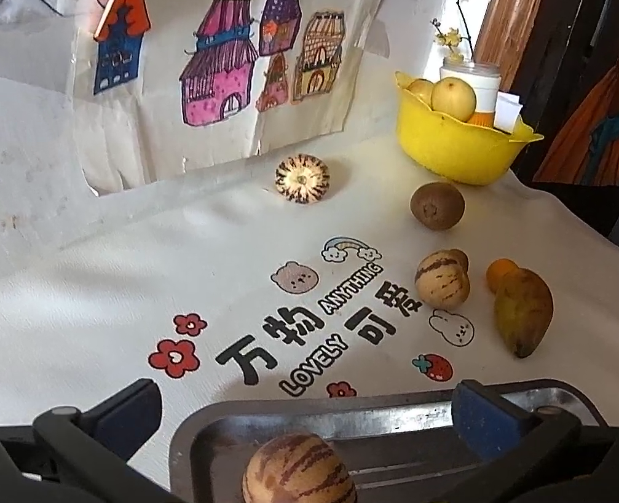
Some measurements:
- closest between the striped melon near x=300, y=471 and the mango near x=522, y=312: striped melon
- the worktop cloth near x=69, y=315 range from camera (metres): 0.269
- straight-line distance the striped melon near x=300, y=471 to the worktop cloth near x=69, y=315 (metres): 0.188
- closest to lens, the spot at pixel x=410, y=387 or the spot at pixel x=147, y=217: spot at pixel x=410, y=387
